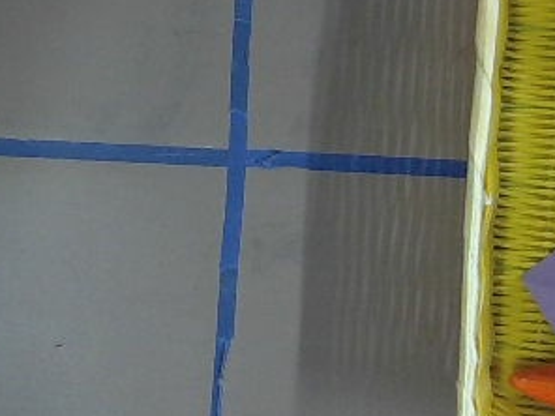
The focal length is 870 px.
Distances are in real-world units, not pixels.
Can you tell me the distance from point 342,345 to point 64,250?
166 mm

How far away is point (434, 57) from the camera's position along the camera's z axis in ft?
1.616

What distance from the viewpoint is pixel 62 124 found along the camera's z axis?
46.6 cm

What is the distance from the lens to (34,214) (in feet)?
1.544

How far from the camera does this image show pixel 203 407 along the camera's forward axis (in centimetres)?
49.8

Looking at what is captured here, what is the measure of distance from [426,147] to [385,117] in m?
0.029

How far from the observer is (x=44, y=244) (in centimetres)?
47.3

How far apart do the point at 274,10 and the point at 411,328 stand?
0.197m

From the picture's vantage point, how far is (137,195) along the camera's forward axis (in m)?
0.477

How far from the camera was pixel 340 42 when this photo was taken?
0.483 metres

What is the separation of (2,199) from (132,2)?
0.426ft

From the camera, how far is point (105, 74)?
466 millimetres

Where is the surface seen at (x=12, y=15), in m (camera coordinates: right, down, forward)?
(-0.144, -0.104, 0.455)

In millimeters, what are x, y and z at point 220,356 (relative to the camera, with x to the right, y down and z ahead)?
(-33, 83, 495)

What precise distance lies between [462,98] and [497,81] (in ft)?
0.147

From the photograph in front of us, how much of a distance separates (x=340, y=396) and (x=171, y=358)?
0.323 feet

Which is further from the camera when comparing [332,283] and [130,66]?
[332,283]

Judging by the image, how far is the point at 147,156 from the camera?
0.475 meters

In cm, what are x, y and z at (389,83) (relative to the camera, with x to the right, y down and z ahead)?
(6.2, -7.0, 49.0)
